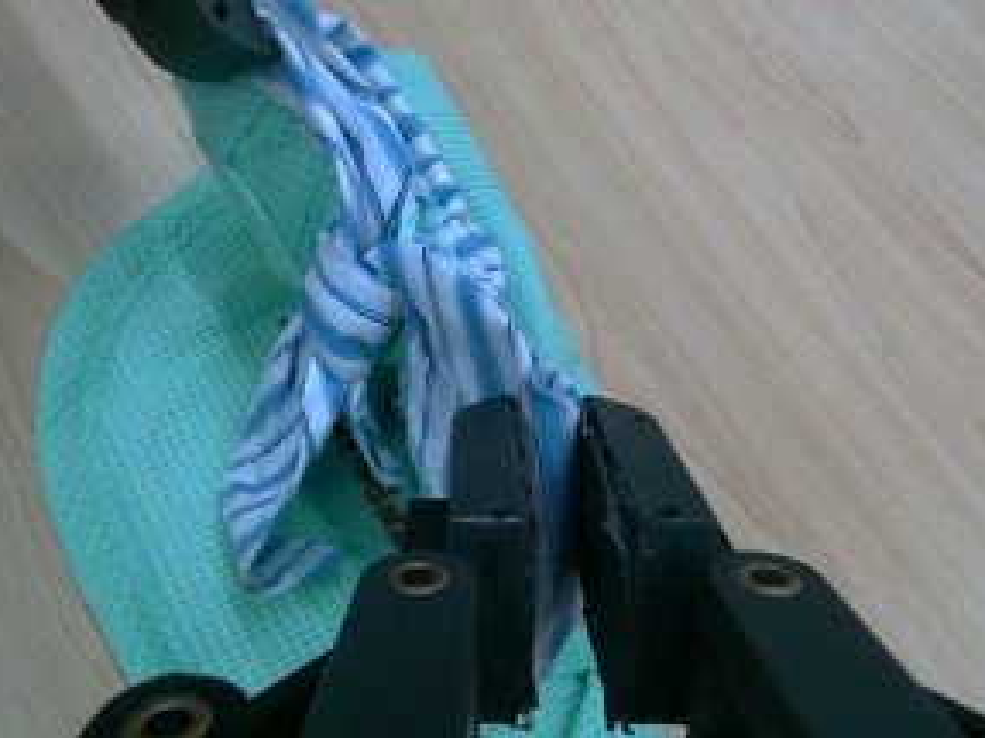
**the knot seen at [348, 307] vs the green waffle towel seen at [183, 300], which is further away**
The green waffle towel.

**Give me the direct distance from the knot seen at [348, 307] to the green waffle towel seen at [183, 300].**
3.8 inches.

**Can you estimate how wide the knot seen at [348, 307] actually is?**
0.6 inches.

